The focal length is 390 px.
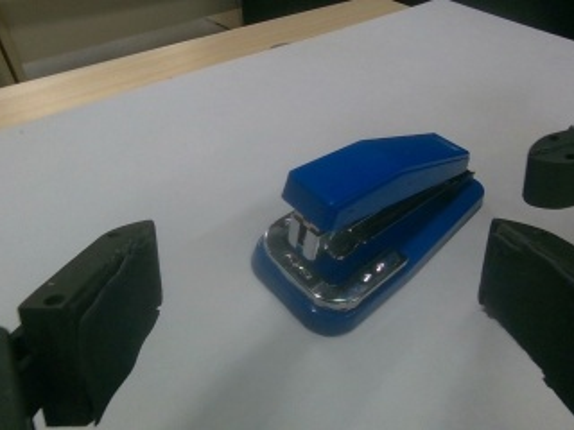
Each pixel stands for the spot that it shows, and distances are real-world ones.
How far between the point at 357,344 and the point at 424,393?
0.029m

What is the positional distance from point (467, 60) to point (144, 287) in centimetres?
37.5

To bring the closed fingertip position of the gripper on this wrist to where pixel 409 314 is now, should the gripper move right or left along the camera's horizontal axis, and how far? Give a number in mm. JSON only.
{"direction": "right", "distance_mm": 45}

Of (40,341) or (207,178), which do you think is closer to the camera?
(40,341)

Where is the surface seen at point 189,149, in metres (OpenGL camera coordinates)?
(-0.060, 0.040, -0.238)

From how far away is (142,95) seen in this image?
27.6 centimetres

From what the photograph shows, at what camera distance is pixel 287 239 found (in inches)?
6.60

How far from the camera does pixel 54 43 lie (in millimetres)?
1213

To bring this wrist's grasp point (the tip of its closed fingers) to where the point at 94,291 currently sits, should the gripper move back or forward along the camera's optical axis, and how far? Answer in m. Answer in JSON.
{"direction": "back", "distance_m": 0.042}

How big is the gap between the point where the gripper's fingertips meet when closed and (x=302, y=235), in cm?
3.7

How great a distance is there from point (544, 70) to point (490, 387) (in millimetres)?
332

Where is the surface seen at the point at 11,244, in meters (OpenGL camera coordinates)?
(-0.128, -0.014, -0.177)

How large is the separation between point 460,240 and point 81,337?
0.184 metres

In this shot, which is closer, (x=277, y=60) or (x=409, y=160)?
(x=409, y=160)

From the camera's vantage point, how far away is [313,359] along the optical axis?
0.497 ft

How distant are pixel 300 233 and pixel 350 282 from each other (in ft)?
0.099

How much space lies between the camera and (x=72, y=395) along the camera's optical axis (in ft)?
0.224

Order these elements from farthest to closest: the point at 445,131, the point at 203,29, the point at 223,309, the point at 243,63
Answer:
the point at 203,29
the point at 243,63
the point at 445,131
the point at 223,309

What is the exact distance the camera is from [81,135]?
239 millimetres

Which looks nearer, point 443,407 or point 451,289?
point 443,407

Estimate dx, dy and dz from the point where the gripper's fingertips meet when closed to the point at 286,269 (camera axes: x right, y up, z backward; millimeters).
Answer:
(-8, -15, -47)

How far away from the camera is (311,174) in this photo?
0.454 feet

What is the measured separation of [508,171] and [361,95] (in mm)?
118

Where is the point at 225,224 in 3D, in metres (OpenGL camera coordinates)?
(-0.031, -0.005, -0.197)

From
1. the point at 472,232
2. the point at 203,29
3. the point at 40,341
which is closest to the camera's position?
the point at 40,341

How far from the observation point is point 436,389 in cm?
14.7

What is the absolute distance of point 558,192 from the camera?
5.42 inches
